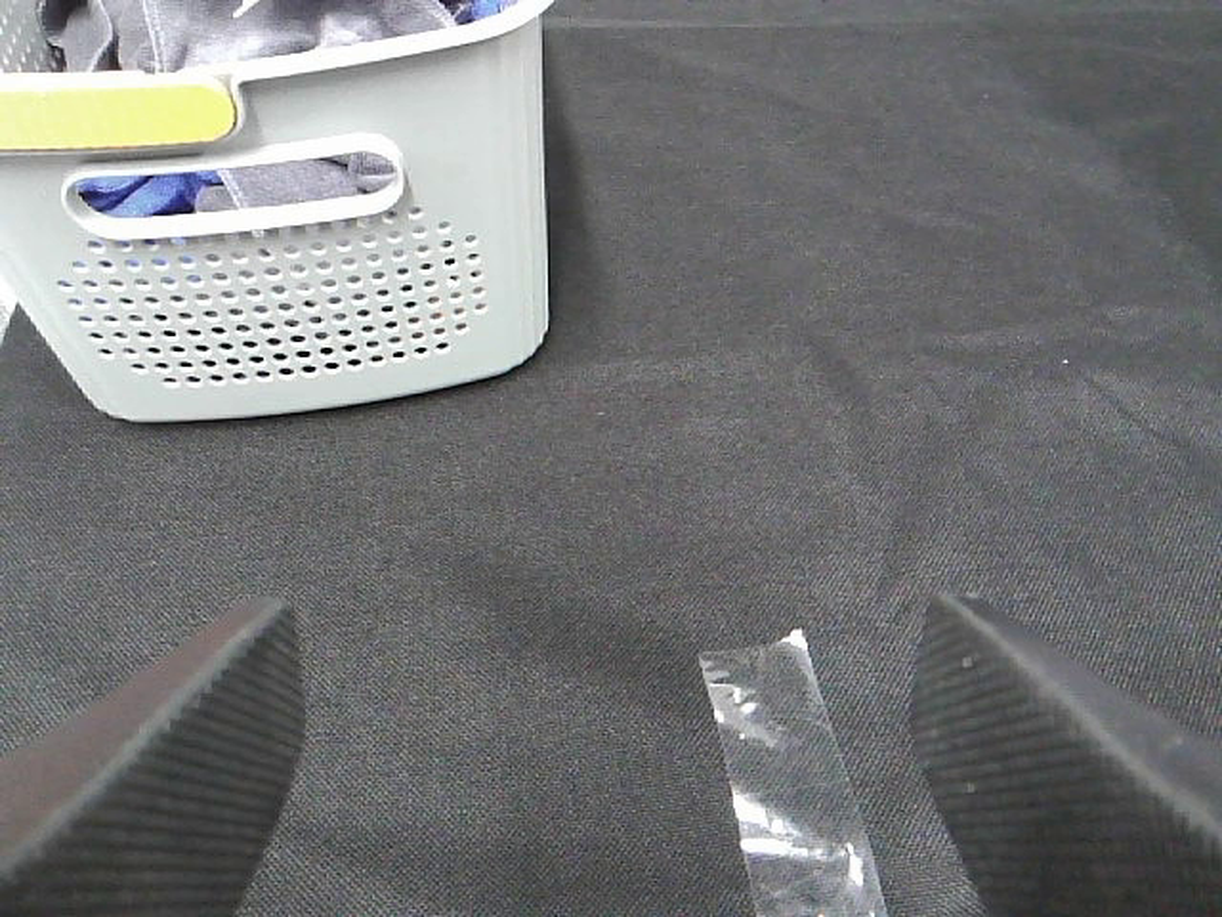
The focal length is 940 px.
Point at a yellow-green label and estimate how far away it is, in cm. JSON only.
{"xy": [115, 115], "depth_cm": 31.2}
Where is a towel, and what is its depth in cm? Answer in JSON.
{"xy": [270, 29], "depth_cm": 46.8}
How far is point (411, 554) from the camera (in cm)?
41.3
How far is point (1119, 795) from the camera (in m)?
0.079
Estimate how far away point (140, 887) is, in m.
0.081
